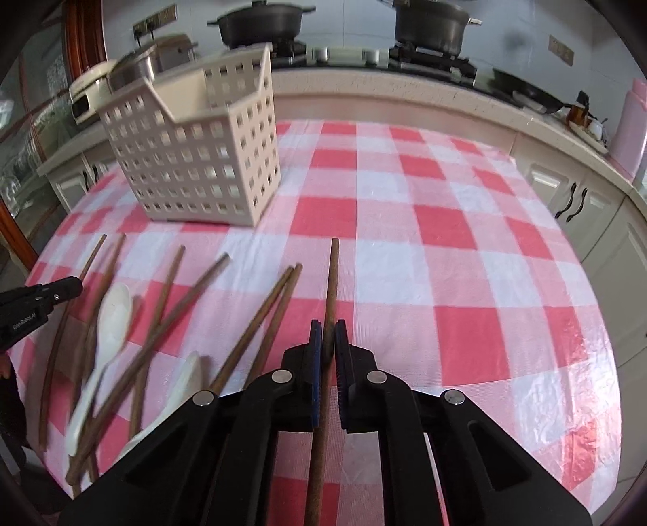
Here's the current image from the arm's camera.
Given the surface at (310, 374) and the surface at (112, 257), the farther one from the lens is the surface at (112, 257).
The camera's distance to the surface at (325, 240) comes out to 20 centimetres.
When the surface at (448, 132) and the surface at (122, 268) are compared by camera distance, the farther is the surface at (448, 132).
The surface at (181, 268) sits 19 centimetres from the camera.
